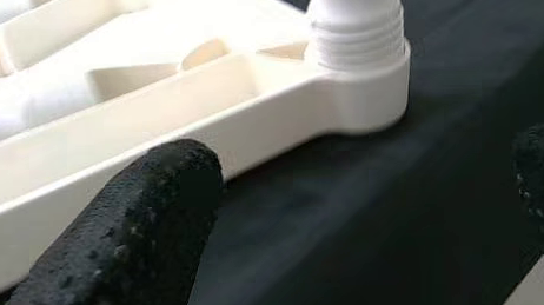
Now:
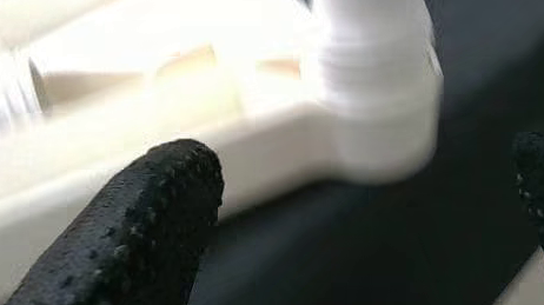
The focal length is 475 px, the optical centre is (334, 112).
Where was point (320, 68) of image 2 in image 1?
moved
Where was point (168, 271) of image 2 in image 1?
on the gripper
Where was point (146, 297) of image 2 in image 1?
on the gripper
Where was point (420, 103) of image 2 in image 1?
moved
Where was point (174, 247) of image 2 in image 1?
on the gripper
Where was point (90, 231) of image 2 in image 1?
on the gripper
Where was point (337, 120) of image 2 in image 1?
moved
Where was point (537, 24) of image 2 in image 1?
[517, 49]
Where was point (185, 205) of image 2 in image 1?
on the gripper
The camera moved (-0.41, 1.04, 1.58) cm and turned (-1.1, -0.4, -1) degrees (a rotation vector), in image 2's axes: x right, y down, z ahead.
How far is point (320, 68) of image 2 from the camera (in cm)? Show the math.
Same point in image 1: it moved, so can't triangulate
Depth ≈ 17.6 cm
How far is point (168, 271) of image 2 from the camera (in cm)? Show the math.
Same point in image 1: it moves with the camera, so can't triangulate
Depth ≈ 7.2 cm
